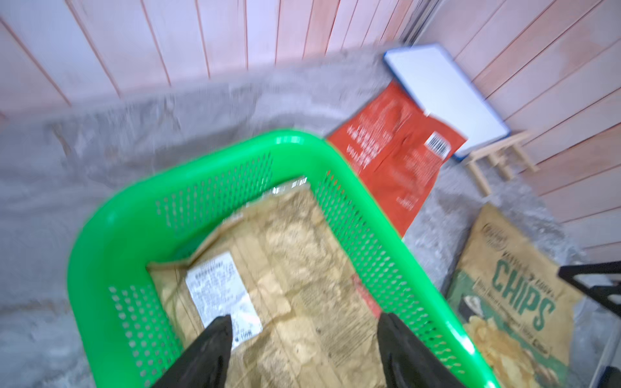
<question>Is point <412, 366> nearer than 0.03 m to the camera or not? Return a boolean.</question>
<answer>false</answer>
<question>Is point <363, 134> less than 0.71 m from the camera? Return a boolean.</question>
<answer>true</answer>
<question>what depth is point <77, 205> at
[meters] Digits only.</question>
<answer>0.256</answer>
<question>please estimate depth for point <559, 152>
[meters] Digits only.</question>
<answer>0.471</answer>
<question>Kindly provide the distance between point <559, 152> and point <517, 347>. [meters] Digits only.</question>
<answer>0.407</answer>
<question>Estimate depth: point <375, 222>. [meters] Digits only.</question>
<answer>0.235</answer>
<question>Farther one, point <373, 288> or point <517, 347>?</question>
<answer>point <517, 347></answer>
